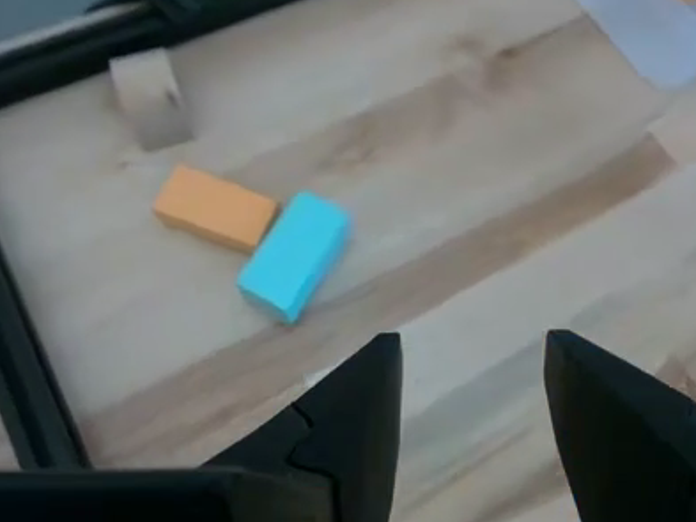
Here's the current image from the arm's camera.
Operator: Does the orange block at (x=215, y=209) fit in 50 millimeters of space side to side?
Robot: Yes.
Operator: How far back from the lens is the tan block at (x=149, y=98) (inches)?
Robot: 12.5 inches.
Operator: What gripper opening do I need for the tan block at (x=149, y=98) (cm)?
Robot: 3.2 centimeters.
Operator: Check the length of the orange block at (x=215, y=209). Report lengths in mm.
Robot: 61 millimeters.
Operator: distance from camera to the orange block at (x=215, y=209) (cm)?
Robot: 30.8 centimeters.
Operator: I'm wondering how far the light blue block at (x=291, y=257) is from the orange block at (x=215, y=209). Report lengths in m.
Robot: 0.055 meters.
